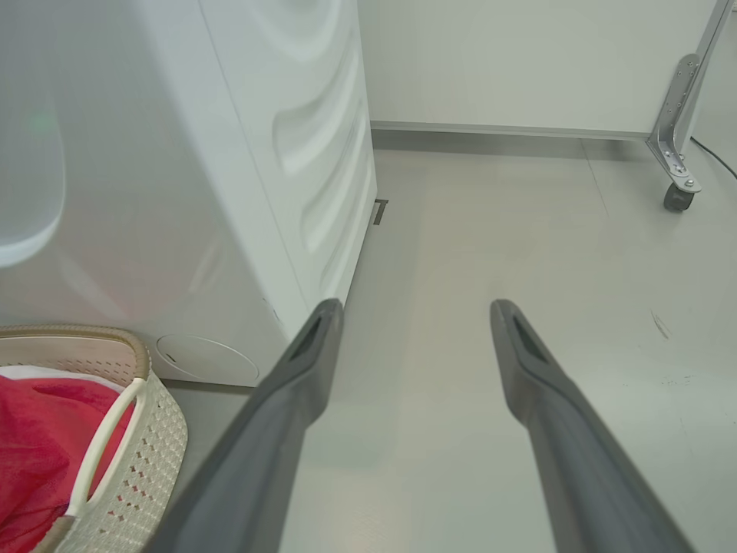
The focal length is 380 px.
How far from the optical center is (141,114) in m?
0.22

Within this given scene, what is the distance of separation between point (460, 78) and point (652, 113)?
1.267 ft

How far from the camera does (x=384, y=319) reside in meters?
0.55

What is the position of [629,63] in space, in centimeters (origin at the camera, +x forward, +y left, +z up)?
(65.9, -47.3, 38.9)

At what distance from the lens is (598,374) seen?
17.65 inches

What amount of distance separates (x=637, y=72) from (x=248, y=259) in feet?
2.57

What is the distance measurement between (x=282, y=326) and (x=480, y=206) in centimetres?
51.2

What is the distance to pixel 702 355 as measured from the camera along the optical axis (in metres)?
0.45

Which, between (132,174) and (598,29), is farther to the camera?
(598,29)

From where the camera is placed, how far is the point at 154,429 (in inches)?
14.00

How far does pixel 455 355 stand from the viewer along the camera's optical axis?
49.4 cm

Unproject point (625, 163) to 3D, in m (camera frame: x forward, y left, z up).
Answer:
(0.788, -0.557, 0.250)

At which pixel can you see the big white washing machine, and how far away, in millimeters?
(232,154), 267 millimeters

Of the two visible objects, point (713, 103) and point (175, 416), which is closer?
point (175, 416)

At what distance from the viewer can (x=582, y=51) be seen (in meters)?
0.66

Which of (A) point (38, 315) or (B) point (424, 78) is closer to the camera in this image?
(A) point (38, 315)

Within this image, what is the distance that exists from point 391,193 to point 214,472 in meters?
0.75

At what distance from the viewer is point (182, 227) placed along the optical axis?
27.6 centimetres
